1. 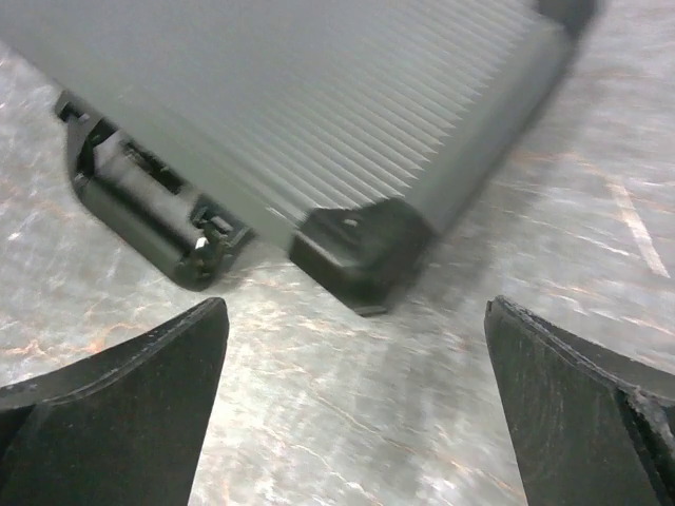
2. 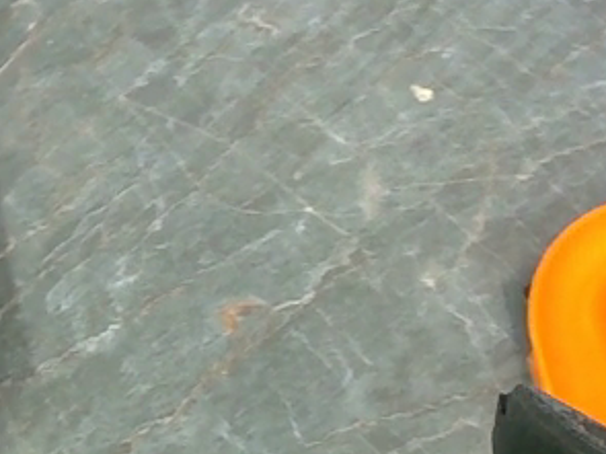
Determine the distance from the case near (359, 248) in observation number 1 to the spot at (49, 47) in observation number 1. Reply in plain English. ~7.7 in
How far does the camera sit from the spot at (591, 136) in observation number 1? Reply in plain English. About 11.5 in.
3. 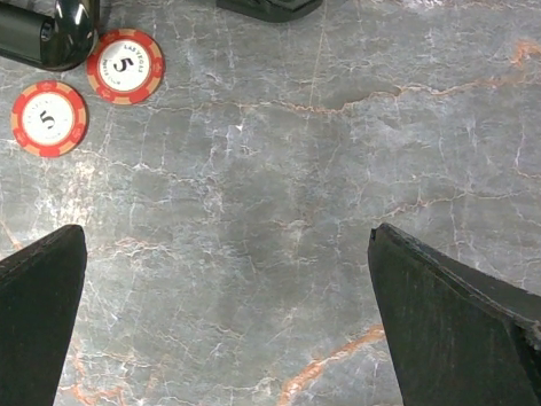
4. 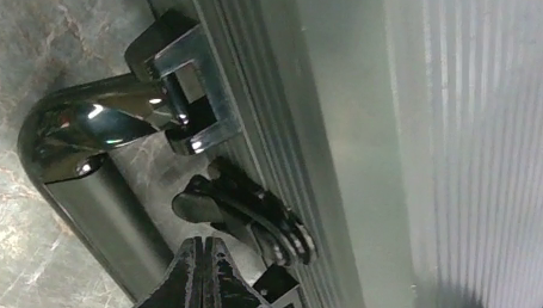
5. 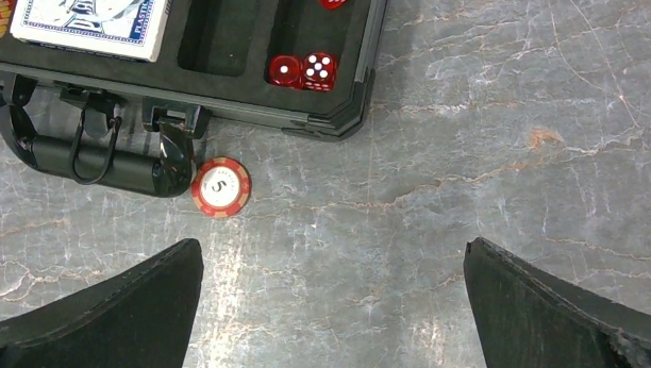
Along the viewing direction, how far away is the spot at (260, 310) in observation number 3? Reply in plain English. About 10.0 in.
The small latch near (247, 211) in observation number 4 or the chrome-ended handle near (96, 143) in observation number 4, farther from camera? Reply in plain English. The small latch is further away.
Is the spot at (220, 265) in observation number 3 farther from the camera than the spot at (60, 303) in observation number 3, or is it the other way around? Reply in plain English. That's the spot at (220, 265) in observation number 3.
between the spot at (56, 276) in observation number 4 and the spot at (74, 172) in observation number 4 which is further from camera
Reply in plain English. The farther one is the spot at (56, 276) in observation number 4.
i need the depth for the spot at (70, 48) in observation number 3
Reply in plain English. The spot at (70, 48) in observation number 3 sits about 9.0 in away.
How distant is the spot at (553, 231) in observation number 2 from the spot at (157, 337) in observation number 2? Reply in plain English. Looks like 6.6 in.
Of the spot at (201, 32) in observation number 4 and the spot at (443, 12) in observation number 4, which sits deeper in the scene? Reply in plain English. The spot at (201, 32) in observation number 4, it's more distant.
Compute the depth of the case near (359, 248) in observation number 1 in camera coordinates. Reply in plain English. Approximately 7.5 in.
